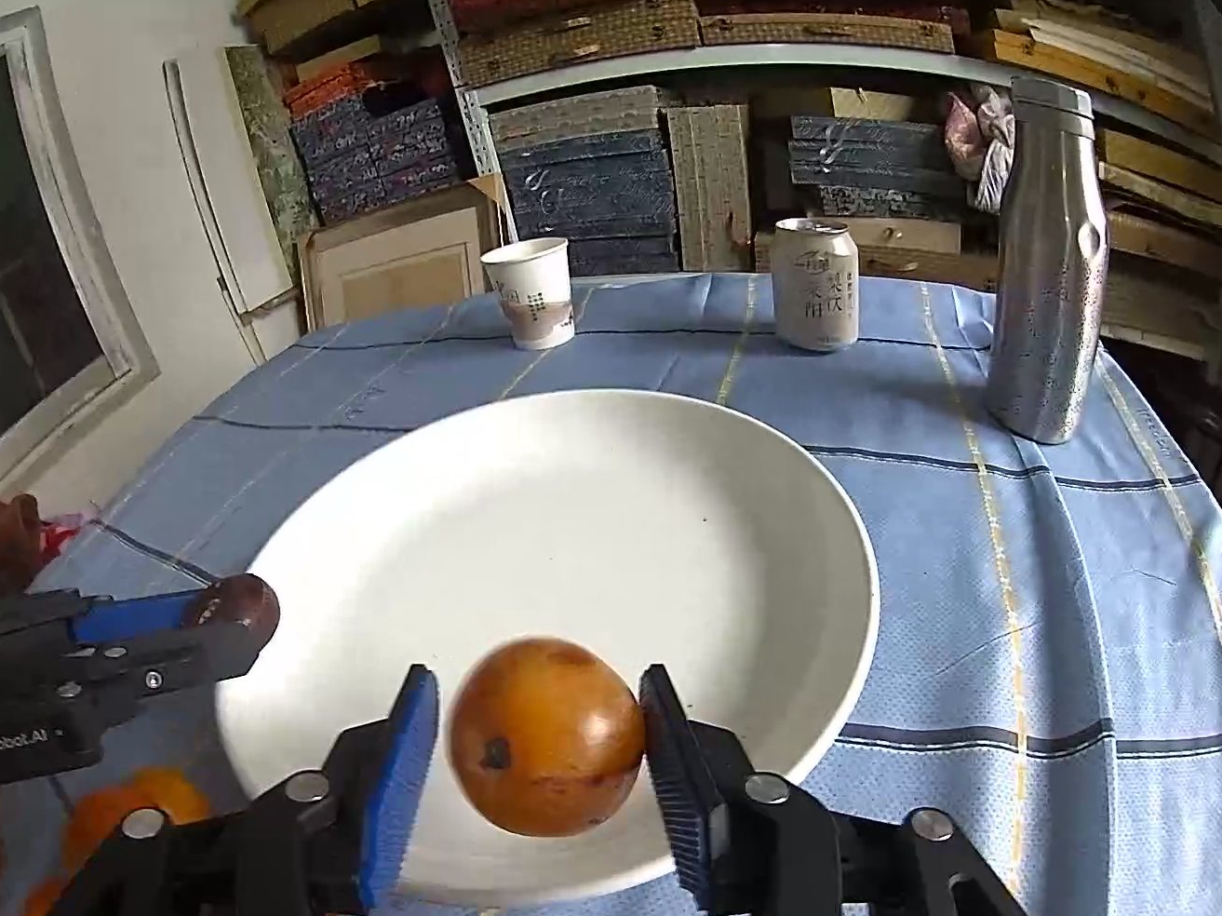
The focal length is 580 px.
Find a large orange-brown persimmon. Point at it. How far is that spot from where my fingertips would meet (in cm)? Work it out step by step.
Where the fingertips would meet: pixel (545, 693), depth ~ 12.9 cm
Large orange-brown persimmon: pixel (544, 725), depth ~ 9.6 cm
Forward = object depth - fingertip depth = 9.6 - 12.9 = -3.3 cm
Right of the fingertips ~ 0.0 cm
Down from the fingertips ~ -0.3 cm
Distance = sqrt(forward**2 + right**2 + down**2) = sqrt((-3.3)**2 + 0.0**2 + (-0.3)**2) = 3.3 cm
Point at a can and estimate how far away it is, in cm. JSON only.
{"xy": [813, 255], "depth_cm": 31.5}
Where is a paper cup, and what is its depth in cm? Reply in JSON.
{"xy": [529, 272], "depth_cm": 41.3}
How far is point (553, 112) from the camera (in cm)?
103.5
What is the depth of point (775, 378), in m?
0.35
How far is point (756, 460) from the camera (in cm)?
24.1
